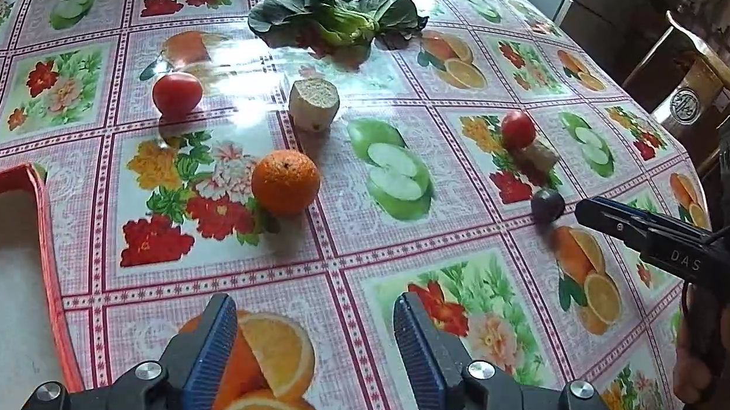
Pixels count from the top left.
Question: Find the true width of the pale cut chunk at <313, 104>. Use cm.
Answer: approx. 3.4cm

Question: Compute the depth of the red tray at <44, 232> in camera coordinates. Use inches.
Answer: approx. 5.4in

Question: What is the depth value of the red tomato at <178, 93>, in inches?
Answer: approx. 8.5in

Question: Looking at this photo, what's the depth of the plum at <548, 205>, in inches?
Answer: approx. 8.6in

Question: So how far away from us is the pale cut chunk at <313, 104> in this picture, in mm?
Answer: approx. 216mm

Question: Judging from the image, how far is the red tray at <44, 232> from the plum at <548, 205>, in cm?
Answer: approx. 31.0cm

